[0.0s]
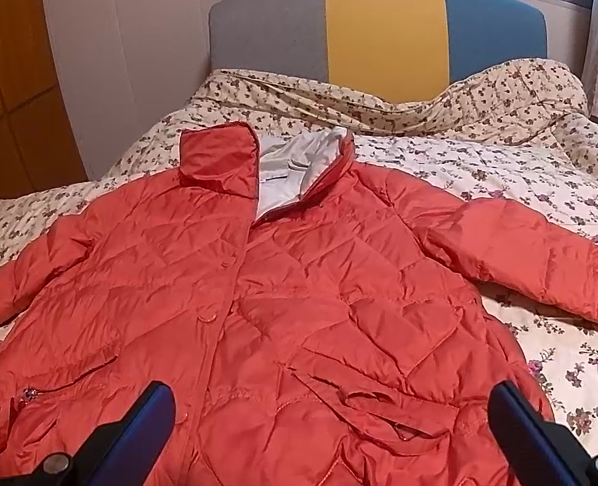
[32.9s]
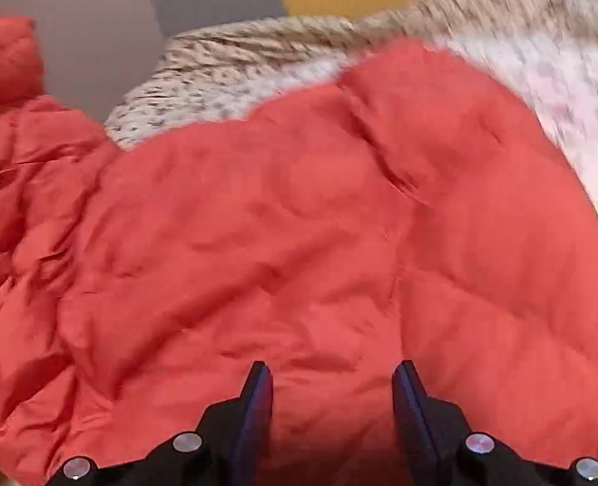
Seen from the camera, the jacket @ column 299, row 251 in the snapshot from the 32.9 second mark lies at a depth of 6.2 inches.
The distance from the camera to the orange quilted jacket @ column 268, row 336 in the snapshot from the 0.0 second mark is 11.8 inches.
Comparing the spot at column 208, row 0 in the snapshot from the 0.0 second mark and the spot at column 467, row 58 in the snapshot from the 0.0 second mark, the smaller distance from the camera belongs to the spot at column 467, row 58 in the snapshot from the 0.0 second mark.
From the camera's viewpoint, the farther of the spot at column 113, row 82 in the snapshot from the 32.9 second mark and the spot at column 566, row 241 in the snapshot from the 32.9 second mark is the spot at column 113, row 82 in the snapshot from the 32.9 second mark.
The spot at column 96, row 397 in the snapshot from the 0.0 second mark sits 10.0 inches from the camera.
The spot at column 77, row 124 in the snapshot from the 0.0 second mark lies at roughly 64.6 inches from the camera.
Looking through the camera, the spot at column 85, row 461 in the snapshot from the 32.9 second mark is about 2.5 inches away.
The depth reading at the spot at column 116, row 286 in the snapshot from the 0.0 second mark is 14.8 inches.
